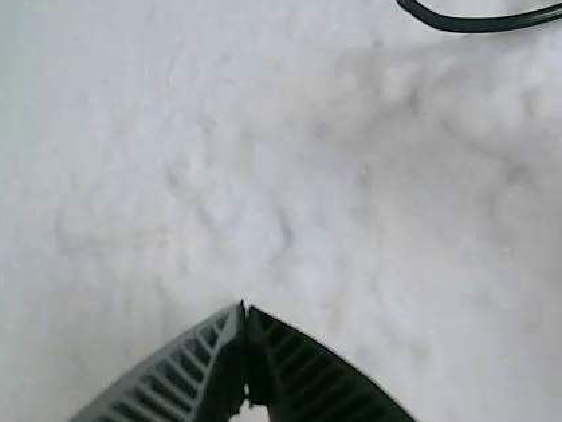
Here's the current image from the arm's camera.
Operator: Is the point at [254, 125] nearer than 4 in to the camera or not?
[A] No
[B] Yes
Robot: A
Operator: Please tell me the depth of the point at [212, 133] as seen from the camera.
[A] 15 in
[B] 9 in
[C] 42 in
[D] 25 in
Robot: B
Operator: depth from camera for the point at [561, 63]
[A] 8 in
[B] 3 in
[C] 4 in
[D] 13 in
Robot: A
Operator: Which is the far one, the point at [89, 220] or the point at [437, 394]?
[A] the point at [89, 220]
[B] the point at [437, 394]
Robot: A
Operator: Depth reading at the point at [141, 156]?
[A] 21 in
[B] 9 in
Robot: B
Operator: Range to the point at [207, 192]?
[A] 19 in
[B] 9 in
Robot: B
